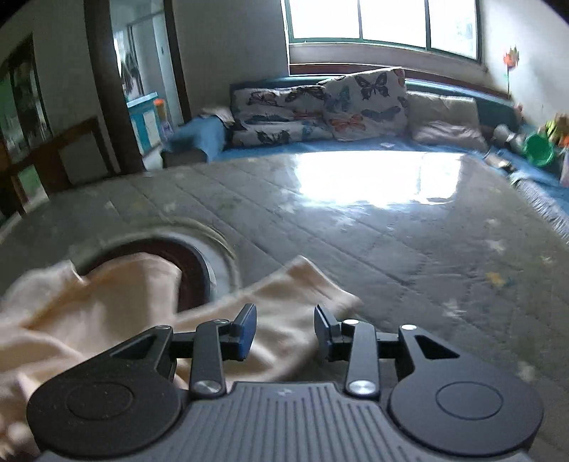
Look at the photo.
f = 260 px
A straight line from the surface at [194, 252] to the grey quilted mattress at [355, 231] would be 180 millimetres long.
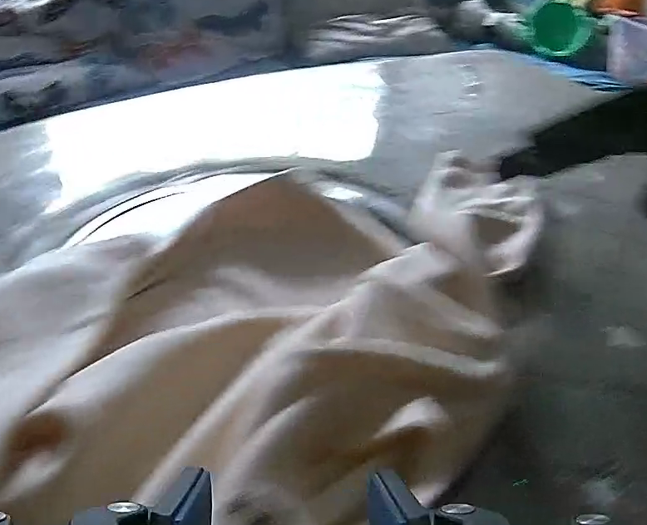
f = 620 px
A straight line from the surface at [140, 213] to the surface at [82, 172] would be 105 millimetres long.
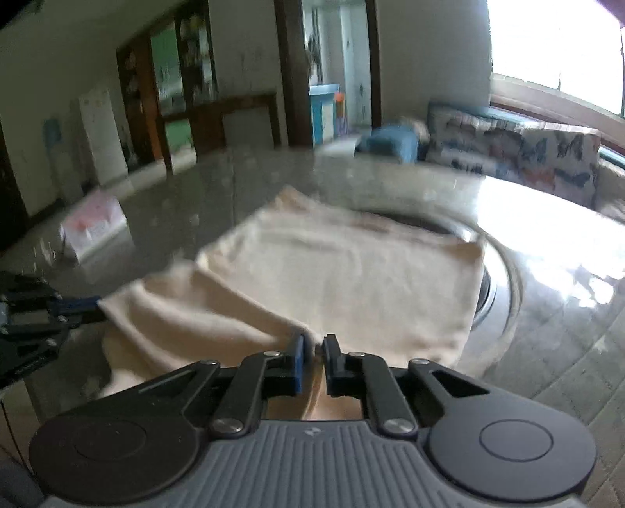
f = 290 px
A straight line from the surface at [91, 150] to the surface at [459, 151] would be 4075 millimetres long.
